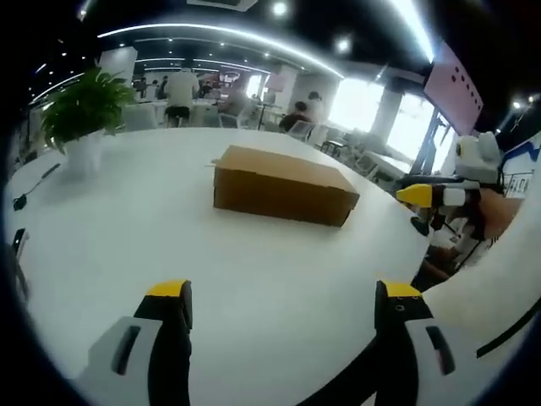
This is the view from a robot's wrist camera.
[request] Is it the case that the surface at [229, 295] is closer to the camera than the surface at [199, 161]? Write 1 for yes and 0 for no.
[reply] 1
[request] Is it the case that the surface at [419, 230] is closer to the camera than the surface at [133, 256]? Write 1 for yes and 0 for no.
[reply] 0
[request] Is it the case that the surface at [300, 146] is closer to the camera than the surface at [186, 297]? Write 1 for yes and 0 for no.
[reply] 0
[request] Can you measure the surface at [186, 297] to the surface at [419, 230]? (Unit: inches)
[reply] 27.9
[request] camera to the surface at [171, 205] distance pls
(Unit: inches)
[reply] 12.6
